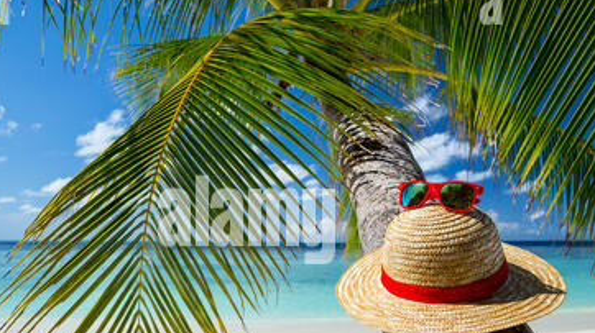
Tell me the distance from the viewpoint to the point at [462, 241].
Around 78.0 cm.
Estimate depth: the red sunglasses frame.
It's about 86.6 cm away.
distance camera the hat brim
Maybe 75.8 cm.
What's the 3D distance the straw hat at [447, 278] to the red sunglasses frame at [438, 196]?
Roughly 15.5 cm in a straight line.
